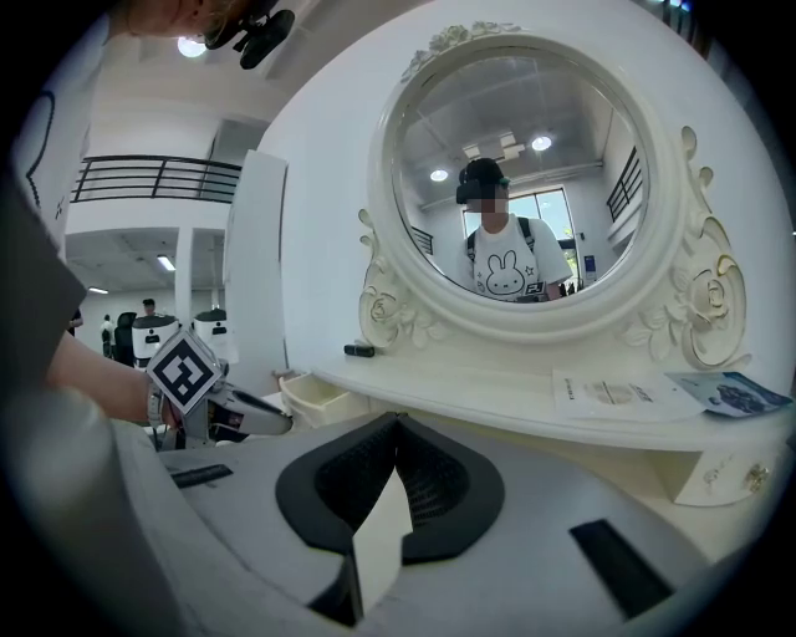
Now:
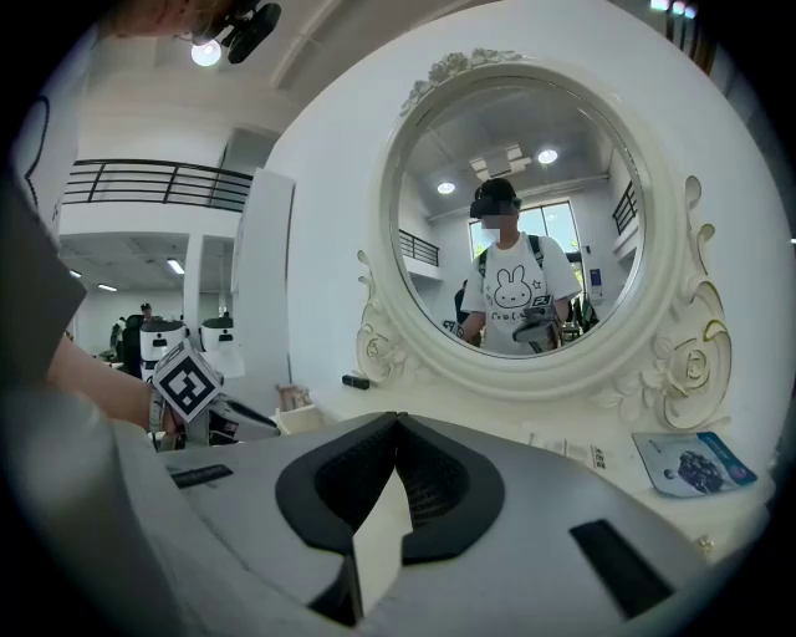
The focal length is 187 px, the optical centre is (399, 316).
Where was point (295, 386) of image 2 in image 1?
[292, 370]
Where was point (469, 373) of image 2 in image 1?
[489, 319]
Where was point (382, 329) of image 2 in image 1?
[388, 288]
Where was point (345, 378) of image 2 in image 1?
[347, 348]
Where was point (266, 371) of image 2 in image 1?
[262, 358]
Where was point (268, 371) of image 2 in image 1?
[263, 358]
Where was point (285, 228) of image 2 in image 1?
[278, 210]
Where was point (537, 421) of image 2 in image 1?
[567, 366]
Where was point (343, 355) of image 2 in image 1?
[343, 328]
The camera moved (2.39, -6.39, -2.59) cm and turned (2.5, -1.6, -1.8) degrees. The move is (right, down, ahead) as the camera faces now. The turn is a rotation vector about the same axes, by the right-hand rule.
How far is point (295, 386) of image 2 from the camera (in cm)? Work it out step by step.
Same point in image 1: (292, 370)
Lens distortion: too large to triangulate
Estimated depth ≈ 85.5 cm
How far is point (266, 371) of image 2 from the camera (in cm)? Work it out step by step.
Same point in image 1: (262, 358)
Lens distortion: too large to triangulate
Estimated depth ≈ 84.7 cm
